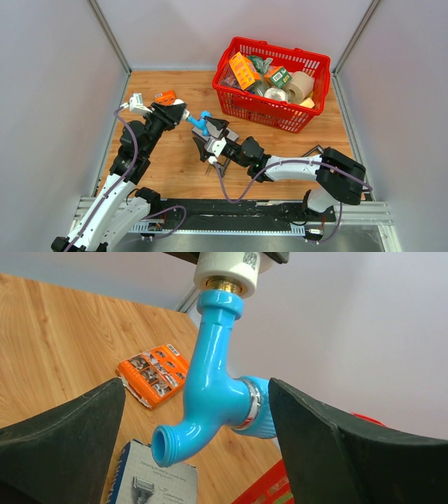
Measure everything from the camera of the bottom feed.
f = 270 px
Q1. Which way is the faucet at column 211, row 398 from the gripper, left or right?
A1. Right, that's it.

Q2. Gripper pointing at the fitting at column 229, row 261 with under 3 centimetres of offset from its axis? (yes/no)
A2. No.

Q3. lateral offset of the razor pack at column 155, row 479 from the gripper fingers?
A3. My estimate is 5.1 centimetres left.

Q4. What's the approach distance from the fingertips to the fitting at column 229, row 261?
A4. 4.6 centimetres forward.

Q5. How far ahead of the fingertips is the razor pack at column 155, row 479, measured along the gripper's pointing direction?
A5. Close to 1.5 centimetres.

